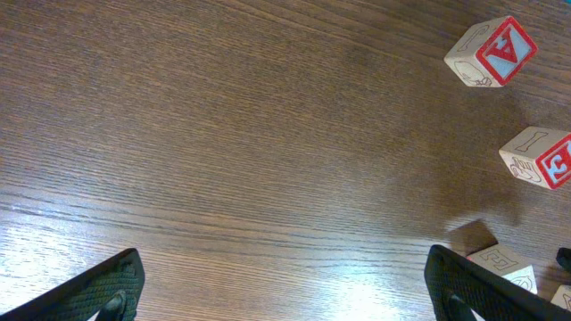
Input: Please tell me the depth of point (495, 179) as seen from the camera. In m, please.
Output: 0.229 m.
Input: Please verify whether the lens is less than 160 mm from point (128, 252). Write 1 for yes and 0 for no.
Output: 1
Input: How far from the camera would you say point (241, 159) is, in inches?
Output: 8.1 in.
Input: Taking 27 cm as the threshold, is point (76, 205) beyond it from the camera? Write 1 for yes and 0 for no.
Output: 0
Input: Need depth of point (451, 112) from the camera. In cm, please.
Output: 21.1 cm.
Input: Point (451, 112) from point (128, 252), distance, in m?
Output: 0.219 m.
